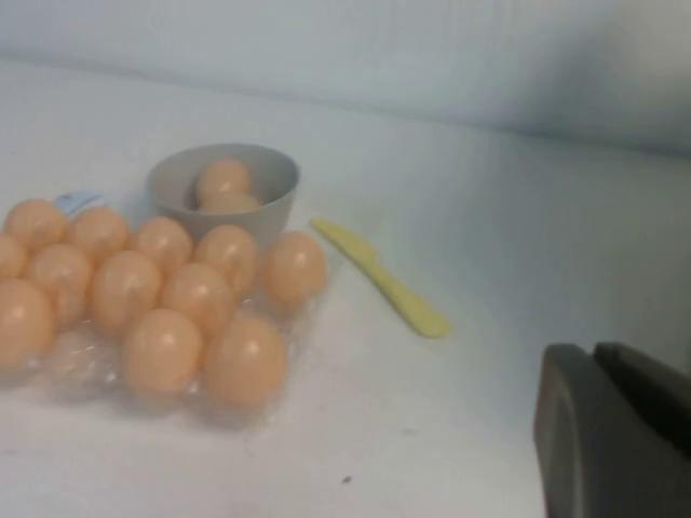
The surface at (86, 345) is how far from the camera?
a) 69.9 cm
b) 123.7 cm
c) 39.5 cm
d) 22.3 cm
c) 39.5 cm
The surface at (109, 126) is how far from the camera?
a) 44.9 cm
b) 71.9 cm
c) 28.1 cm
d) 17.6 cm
b) 71.9 cm
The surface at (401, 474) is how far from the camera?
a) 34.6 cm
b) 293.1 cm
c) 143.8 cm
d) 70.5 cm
a) 34.6 cm
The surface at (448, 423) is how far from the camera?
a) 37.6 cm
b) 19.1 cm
a) 37.6 cm
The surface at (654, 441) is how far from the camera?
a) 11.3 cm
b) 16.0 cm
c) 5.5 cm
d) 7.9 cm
d) 7.9 cm
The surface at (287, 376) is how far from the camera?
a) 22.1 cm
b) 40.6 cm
b) 40.6 cm
